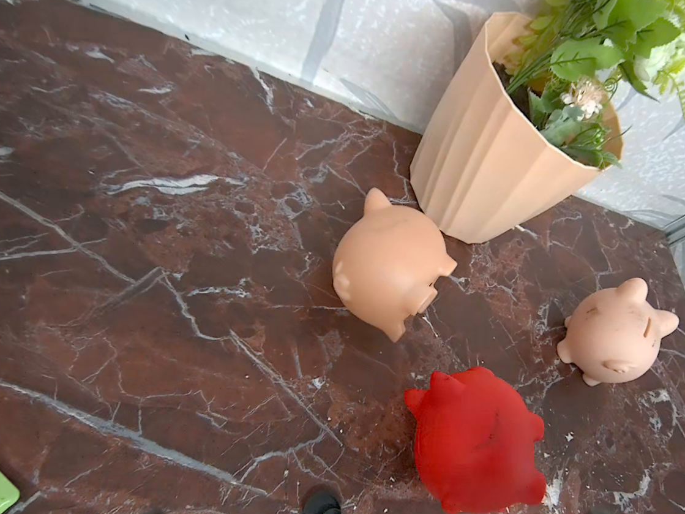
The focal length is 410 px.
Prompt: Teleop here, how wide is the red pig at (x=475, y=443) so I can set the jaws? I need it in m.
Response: 0.115 metres

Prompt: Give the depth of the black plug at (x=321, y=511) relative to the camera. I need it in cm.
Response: 34.5 centimetres

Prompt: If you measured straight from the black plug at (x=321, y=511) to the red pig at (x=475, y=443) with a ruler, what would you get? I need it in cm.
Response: 13.9 centimetres

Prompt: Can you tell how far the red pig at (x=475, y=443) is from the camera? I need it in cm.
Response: 33.2 centimetres

